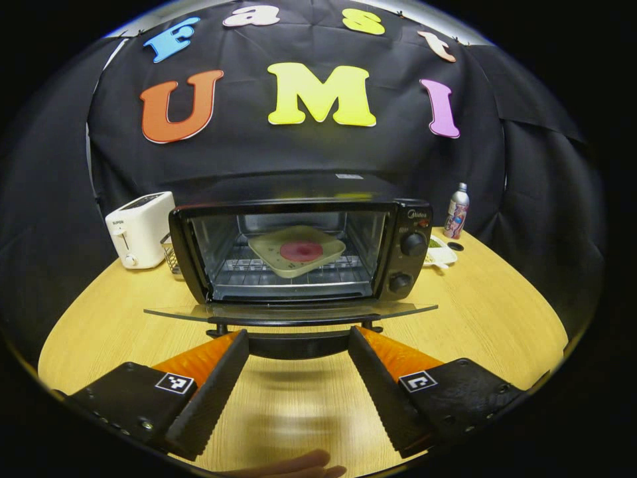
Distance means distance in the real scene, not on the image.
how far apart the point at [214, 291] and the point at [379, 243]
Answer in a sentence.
Measured point to point, the point at [214, 291] and the point at [379, 243] are 9.8 inches apart.
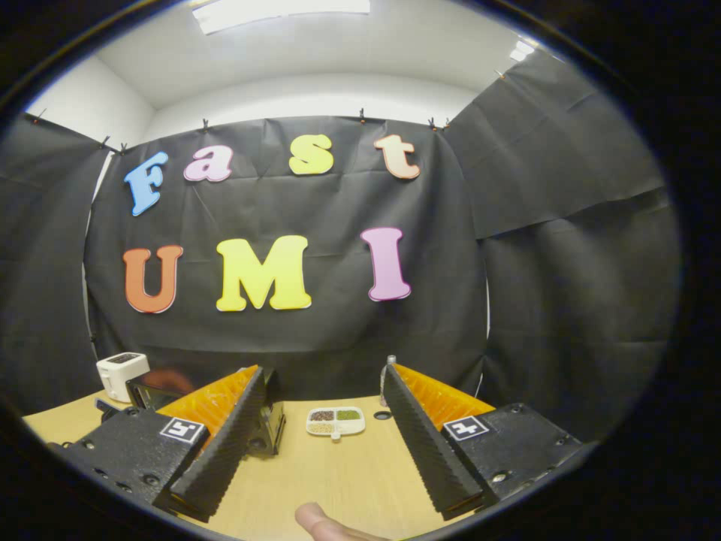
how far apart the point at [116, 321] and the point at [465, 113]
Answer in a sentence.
Measured point to point, the point at [116, 321] and the point at [465, 113] are 76.4 inches apart.
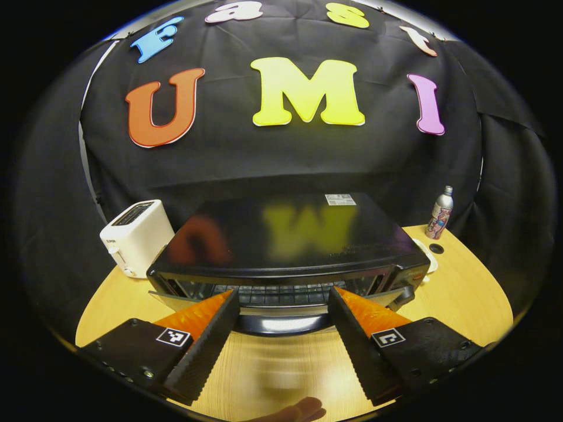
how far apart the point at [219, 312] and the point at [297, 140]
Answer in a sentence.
Measured point to point, the point at [219, 312] and the point at [297, 140] are 20.9 inches apart.
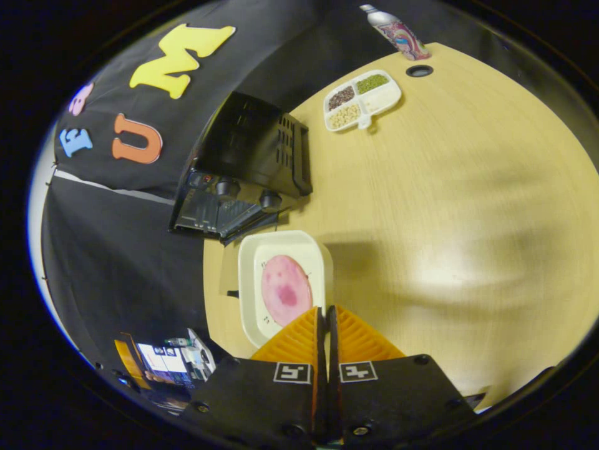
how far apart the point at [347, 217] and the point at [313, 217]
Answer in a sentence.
Measured point to point, the point at [347, 217] and the point at [313, 217] are 2.7 inches apart.
